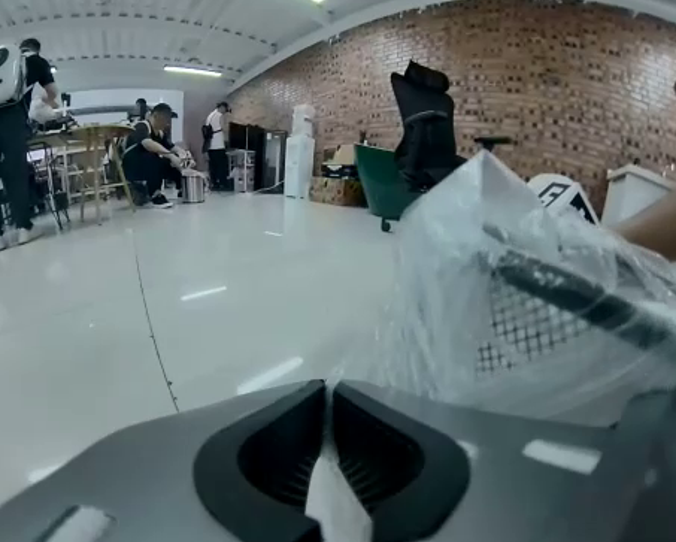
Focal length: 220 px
[request] distance from camera to the spot at pixel 229,342?
[a] 22in [b] 15in
[reply] [b] 15in
[request] Which is the closer of the two, the spot at pixel 236,88 or the spot at pixel 426,142?
[a] the spot at pixel 236,88 [b] the spot at pixel 426,142
[reply] [b] the spot at pixel 426,142
[request] Compute the depth of the spot at pixel 209,208 in camera coordinates.
[a] 16in [b] 150in [c] 34in [d] 71in
[reply] [d] 71in
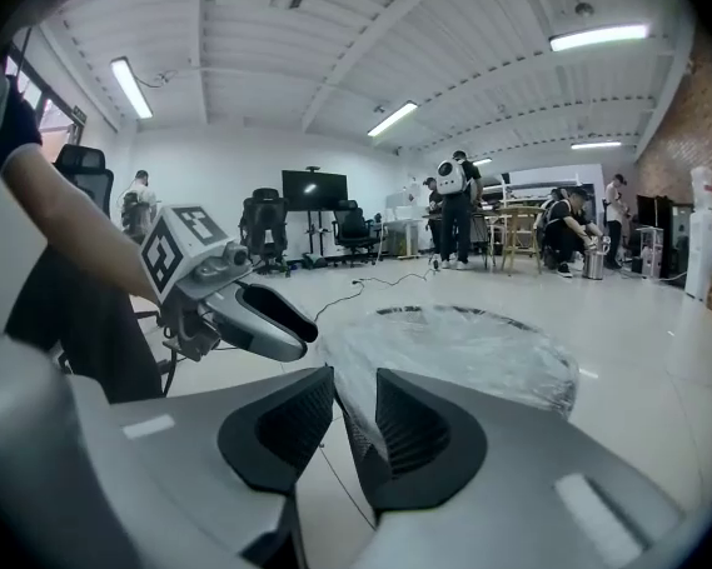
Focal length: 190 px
[request] distance from camera to the spot at pixel 528,285?
[a] 79in [b] 49in [c] 129in
[reply] [b] 49in
[request] Which is the closer of the two, the spot at pixel 193,339 or the spot at pixel 322,145?
[a] the spot at pixel 322,145 [b] the spot at pixel 193,339
[reply] [b] the spot at pixel 193,339
[request] Compute the depth of the spot at pixel 428,290 in camera coordinates.
[a] 53in [b] 28in
[reply] [a] 53in
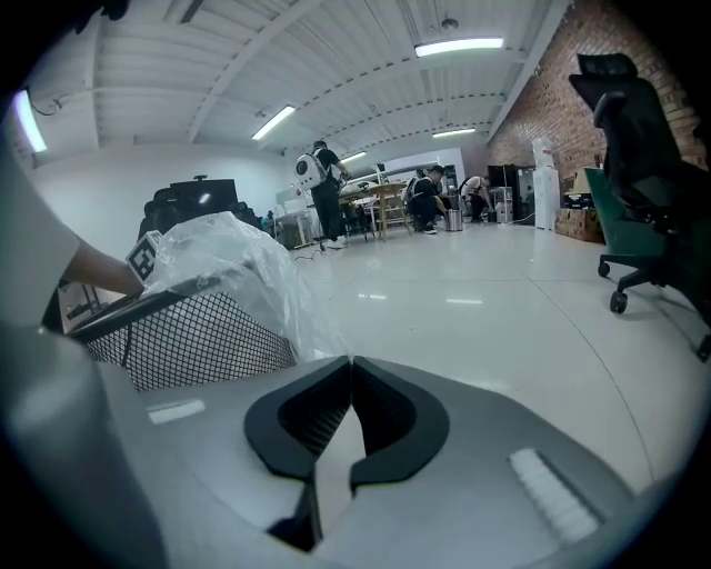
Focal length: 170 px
[request] distance from camera to the spot at pixel 448,366?
[a] 23in [b] 11in [c] 50in [d] 5in
[reply] [b] 11in
[request] Which is the closer of the two, the spot at pixel 467,315 or the spot at pixel 298,245?
[a] the spot at pixel 298,245 [b] the spot at pixel 467,315
[reply] [b] the spot at pixel 467,315
[request] Compute the depth of the spot at pixel 442,239 in camera coordinates.
[a] 19in [b] 65in [c] 10in [d] 35in
[reply] [b] 65in
